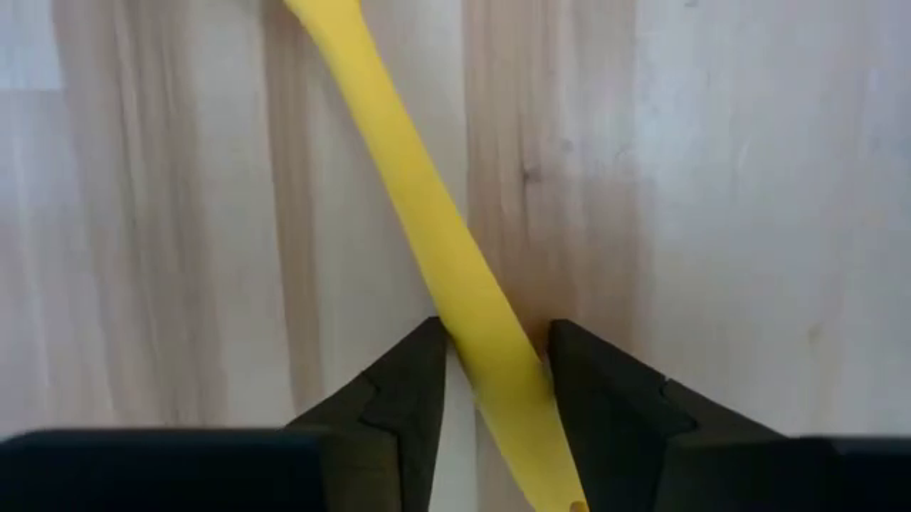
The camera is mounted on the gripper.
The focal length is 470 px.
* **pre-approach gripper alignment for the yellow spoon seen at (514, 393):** Right by 0.001 m, then down by 0.003 m.
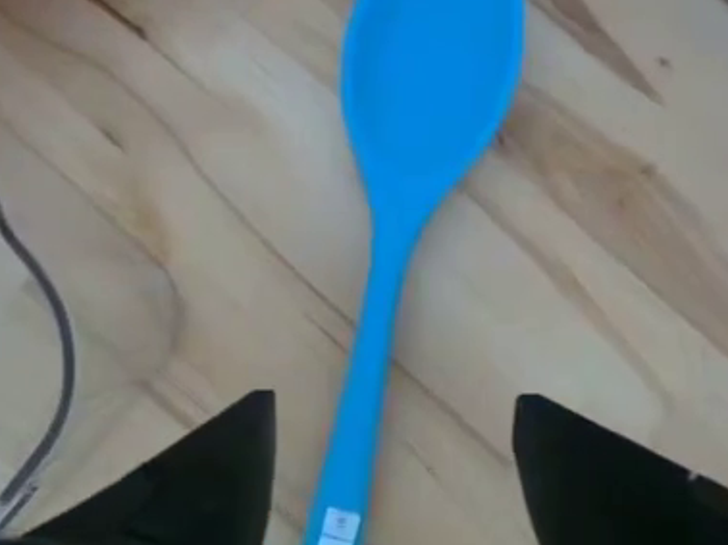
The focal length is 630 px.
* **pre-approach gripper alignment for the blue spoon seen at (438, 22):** Right by 0.022 m, then up by 0.072 m.
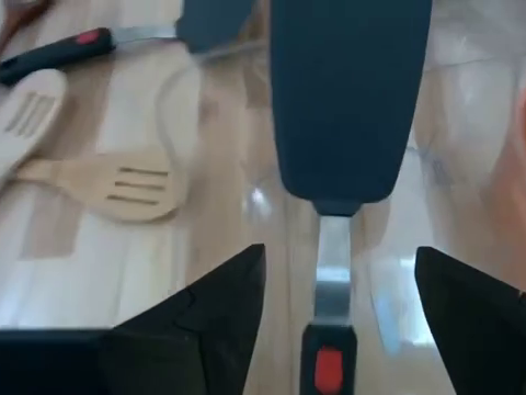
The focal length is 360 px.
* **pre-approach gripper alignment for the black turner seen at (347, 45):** Right by 0.008 m, then up by 0.064 m.
